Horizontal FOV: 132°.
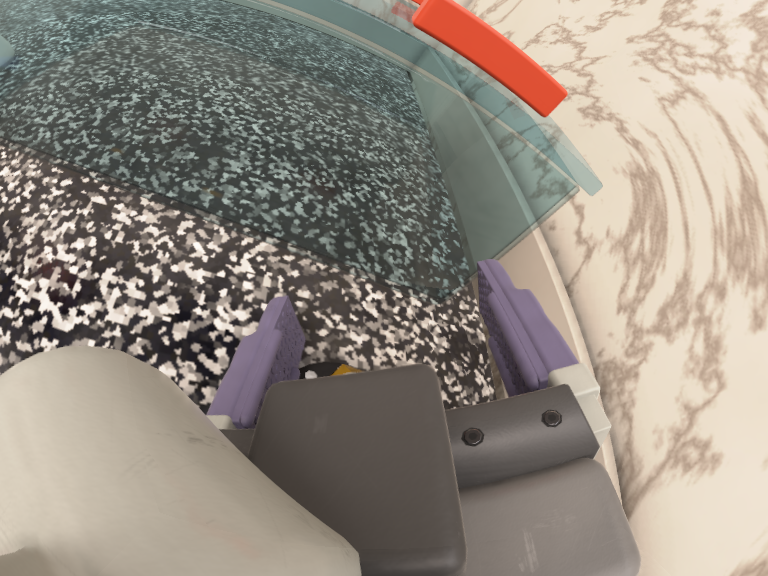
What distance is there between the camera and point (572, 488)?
0.05 meters

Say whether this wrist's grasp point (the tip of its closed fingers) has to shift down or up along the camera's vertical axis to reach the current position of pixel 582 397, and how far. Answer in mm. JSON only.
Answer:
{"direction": "down", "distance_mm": 22}

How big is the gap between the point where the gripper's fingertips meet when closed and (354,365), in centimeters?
4.6

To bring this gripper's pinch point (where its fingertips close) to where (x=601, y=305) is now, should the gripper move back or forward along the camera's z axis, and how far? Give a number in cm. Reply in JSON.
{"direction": "forward", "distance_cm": 12.3}

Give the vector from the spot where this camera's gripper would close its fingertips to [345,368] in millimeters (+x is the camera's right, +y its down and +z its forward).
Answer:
(-18, 28, -15)

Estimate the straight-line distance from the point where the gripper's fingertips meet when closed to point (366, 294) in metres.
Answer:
0.06

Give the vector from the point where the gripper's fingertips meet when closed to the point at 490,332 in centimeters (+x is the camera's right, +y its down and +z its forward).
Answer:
(4.6, 1.2, -1.8)

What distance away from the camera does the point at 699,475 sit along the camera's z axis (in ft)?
0.48

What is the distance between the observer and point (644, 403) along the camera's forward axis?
21.4 centimetres

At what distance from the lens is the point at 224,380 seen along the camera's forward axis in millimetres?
107

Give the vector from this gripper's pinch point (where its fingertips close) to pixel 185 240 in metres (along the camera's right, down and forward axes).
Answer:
(-0.114, -0.034, 0.007)

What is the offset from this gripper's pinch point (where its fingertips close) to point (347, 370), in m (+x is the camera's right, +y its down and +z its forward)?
(-0.017, 0.029, -0.016)

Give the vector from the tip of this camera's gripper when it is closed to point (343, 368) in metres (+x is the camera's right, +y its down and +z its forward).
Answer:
(-0.019, 0.028, -0.015)

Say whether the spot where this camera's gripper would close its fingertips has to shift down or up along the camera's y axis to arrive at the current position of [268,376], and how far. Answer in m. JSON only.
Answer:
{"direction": "down", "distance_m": 0.026}

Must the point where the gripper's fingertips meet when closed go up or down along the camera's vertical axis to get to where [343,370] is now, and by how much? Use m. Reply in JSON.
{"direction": "down", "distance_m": 0.029}

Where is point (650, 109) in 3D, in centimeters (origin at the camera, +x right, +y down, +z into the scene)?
(29.2, -19.6, 24.4)

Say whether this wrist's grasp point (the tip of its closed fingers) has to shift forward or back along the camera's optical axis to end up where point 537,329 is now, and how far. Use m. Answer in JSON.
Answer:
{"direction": "back", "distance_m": 0.059}
